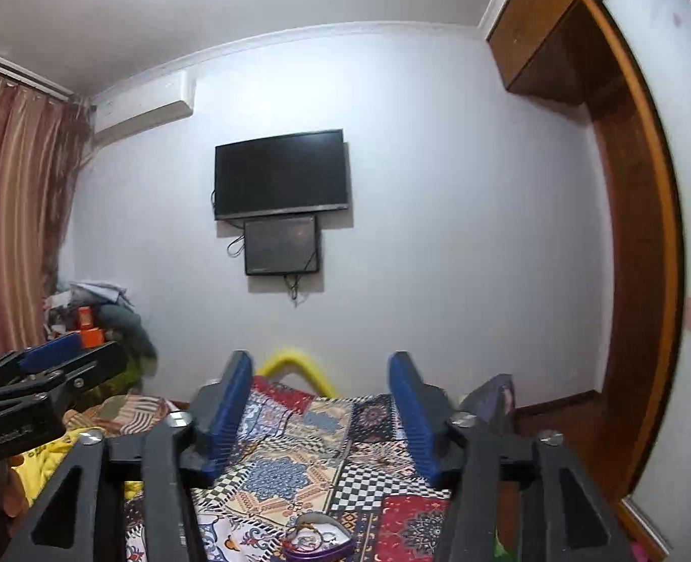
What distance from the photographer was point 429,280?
158.5 cm

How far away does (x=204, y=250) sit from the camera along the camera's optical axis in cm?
162.9

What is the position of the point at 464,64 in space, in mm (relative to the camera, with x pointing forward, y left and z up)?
(1504, -778, 1342)

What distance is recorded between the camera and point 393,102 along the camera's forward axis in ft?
5.063

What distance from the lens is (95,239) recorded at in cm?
165.7

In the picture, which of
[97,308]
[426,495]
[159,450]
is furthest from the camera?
[97,308]

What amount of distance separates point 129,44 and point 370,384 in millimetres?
2676

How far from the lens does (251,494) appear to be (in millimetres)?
447

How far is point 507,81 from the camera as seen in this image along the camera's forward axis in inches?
56.56

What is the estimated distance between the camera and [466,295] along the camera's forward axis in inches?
62.19

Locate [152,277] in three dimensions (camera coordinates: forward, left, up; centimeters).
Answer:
(164.7, 117.7, 1.9)

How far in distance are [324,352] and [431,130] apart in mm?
1352

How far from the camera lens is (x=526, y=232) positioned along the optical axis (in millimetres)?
1546

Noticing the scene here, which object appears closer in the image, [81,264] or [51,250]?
[51,250]

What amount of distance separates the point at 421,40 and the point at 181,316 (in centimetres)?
227.9

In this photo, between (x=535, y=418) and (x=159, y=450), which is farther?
(x=535, y=418)

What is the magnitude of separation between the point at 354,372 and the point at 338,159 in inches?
44.08

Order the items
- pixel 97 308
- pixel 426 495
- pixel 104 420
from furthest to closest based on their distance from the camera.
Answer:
1. pixel 97 308
2. pixel 104 420
3. pixel 426 495

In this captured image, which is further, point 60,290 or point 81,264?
point 81,264

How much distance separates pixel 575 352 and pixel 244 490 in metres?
2.017

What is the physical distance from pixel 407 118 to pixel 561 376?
1824 mm

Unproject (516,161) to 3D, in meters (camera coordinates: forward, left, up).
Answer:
(1.527, -1.008, 0.687)

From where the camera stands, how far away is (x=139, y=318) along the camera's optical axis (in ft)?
5.285
